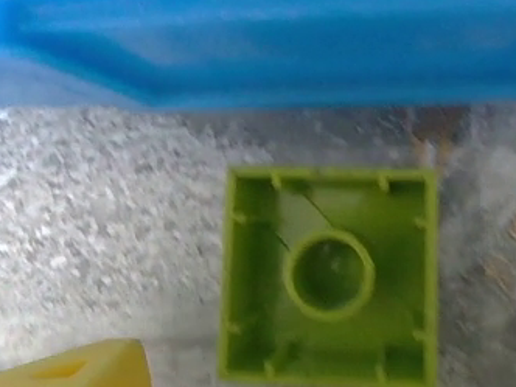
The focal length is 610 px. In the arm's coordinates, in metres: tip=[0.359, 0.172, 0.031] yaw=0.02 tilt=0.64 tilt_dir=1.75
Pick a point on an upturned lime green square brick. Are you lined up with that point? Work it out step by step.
Upturned lime green square brick: at (330, 278)
Where the gripper would land if it went straight down: (346, 362)
Error right in the picture ≈ -0.004 m
Error up in the picture ≈ 0.012 m
Picture right, in the arm's axes = (cos(yaw), sin(yaw)) = (cos(0.02), sin(0.02)) = (1.000, 0.020)
Picture up, in the arm's axes = (-sin(yaw), cos(yaw)) = (-0.020, 1.000)
Move = error right × picture right + error up × picture up = -0.004 × (1.000, 0.020) + 0.012 × (-0.020, 1.000) = (-0.004, 0.012) m
New position = tip + move = (0.359, 0.172) + (-0.004, 0.012) = (0.355, 0.184) m
Length of the move = √((-0.004)² + 0.012²) = 0.013 m
Lined up (within 0.02 m)? 0.013 < 0.02, so yes
